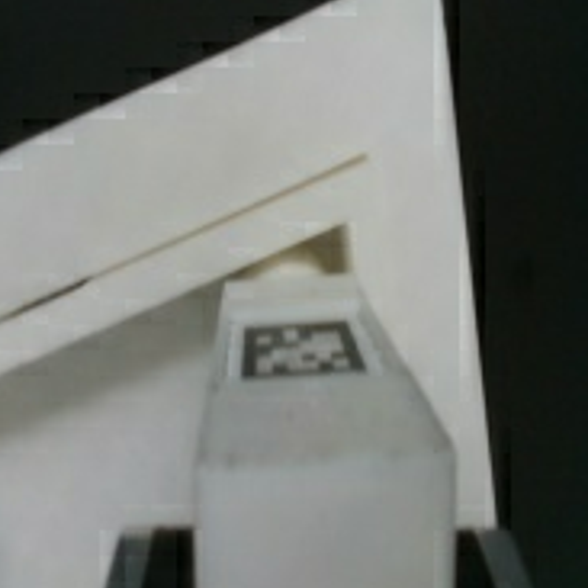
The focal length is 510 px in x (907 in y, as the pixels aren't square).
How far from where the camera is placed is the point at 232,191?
0.116 meters

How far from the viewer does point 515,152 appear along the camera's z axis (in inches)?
5.72

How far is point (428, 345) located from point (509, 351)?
0.045 metres

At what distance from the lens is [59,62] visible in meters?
0.138

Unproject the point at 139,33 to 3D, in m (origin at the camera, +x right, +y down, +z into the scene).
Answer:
(-0.042, -0.040, 0.138)

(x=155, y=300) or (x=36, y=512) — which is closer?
(x=155, y=300)

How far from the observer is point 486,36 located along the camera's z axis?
0.141 meters

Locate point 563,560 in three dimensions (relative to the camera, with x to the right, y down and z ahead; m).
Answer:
(0.084, 0.047, 0.160)

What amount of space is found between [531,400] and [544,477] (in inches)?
0.58

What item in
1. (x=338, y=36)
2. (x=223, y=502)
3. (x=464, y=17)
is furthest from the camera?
(x=464, y=17)

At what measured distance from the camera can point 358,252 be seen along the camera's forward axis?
118 millimetres

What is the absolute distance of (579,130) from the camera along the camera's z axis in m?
0.145

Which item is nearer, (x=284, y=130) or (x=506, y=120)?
(x=284, y=130)

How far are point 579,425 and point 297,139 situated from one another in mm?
104

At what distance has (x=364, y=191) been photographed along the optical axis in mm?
117

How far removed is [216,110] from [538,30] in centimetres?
9.1

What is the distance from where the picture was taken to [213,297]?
0.146 meters

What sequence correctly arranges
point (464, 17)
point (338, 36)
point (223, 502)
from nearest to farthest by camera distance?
point (223, 502) < point (338, 36) < point (464, 17)

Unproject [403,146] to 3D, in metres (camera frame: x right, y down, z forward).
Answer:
(0.025, -0.019, 0.116)

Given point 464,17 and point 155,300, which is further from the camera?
point 464,17

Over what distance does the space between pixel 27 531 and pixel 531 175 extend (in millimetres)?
160

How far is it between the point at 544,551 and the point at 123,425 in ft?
0.429

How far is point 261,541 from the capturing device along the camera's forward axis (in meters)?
0.058
